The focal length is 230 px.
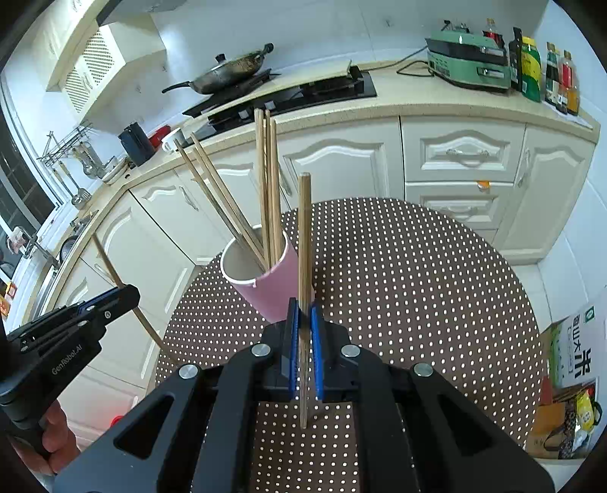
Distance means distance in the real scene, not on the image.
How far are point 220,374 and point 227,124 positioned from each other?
2.722ft

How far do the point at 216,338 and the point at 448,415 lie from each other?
317 mm

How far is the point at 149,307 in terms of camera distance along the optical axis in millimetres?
996

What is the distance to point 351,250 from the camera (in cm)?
33.1

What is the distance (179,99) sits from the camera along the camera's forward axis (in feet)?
3.361

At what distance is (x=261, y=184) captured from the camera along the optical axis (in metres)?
0.230

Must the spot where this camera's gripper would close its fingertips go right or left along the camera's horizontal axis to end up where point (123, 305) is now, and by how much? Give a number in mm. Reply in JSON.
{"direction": "left", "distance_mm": 130}

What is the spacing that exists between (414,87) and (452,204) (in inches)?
15.16

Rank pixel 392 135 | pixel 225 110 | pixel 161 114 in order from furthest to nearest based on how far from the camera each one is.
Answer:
pixel 161 114 > pixel 225 110 > pixel 392 135

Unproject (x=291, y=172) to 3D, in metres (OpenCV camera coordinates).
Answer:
(-0.034, -0.229, 0.688)

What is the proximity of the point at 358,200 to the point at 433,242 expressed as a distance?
15.5 cm

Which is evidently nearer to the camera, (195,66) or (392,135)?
(392,135)

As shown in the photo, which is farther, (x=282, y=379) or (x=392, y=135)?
(x=392, y=135)

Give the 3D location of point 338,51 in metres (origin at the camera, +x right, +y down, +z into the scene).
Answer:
(0.153, -0.855, 0.741)

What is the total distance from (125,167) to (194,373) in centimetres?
157.8

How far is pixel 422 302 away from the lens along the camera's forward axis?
0.814 feet

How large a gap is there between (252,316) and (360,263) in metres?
0.166

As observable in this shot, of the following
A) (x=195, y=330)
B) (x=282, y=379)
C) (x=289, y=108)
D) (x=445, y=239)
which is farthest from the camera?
(x=289, y=108)

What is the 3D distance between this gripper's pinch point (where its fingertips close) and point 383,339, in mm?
155

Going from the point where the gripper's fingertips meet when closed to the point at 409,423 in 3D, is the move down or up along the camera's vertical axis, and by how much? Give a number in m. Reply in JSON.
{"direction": "down", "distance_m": 0.017}

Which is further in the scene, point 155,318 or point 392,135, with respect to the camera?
point 155,318

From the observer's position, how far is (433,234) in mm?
301

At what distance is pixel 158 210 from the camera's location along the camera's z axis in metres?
0.970

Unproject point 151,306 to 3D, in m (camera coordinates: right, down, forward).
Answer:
(-0.793, 0.313, 1.014)

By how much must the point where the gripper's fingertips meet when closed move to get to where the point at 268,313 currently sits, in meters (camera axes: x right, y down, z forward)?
(-0.041, 0.039, 0.130)

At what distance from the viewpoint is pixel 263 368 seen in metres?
0.069

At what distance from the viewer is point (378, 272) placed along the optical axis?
0.294m
